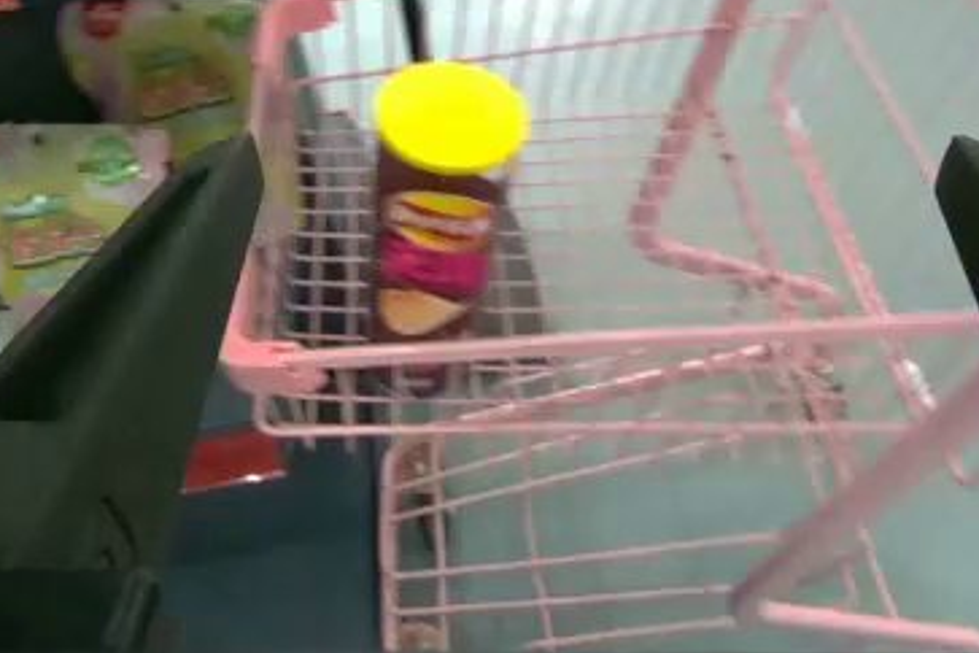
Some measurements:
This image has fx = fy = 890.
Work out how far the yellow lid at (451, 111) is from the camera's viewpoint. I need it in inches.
Approx. 15.9 inches
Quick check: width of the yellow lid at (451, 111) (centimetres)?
Approx. 6.8 centimetres
